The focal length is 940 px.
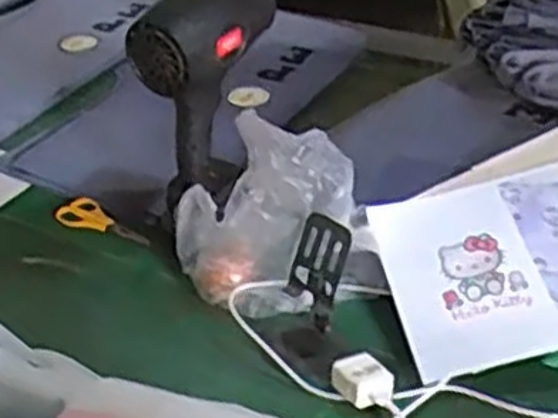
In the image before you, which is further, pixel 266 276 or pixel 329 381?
pixel 266 276

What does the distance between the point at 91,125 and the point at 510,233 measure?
1.937ft

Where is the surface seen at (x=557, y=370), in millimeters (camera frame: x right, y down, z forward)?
(244, 142, 840)

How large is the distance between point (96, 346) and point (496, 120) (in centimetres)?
52.8

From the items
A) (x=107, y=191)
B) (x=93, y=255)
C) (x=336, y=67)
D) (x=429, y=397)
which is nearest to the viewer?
(x=429, y=397)

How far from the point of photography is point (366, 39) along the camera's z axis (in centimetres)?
140.9

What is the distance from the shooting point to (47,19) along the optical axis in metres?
1.498

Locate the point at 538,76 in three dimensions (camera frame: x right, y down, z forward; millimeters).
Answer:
(278, -143, 1021)

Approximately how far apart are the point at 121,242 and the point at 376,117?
33.1 cm

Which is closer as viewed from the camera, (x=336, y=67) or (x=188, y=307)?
(x=188, y=307)

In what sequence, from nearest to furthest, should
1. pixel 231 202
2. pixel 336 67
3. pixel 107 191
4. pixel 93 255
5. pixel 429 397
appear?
1. pixel 429 397
2. pixel 231 202
3. pixel 93 255
4. pixel 107 191
5. pixel 336 67

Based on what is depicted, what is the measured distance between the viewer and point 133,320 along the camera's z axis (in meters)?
0.907

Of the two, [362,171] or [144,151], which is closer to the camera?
[362,171]

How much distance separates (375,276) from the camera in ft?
3.030

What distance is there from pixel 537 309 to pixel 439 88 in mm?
370

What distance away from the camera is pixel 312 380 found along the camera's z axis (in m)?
0.852

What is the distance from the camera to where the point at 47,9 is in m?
1.525

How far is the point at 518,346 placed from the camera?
32.89 inches

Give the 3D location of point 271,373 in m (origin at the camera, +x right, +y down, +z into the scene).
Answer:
(-0.007, 0.149, 0.851)

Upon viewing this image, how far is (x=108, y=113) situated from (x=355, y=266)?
0.485 meters

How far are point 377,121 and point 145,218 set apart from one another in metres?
0.293

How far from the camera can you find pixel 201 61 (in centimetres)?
86.8

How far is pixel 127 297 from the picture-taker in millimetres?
944
